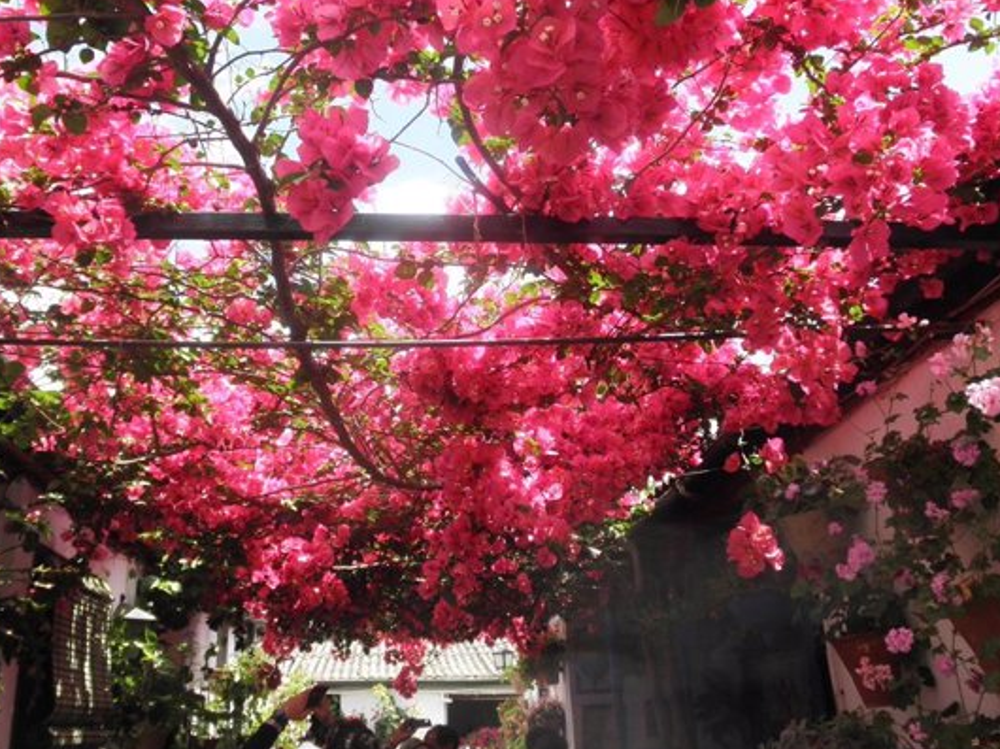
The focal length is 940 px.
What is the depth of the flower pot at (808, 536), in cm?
360.2
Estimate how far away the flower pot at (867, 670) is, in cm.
351.8
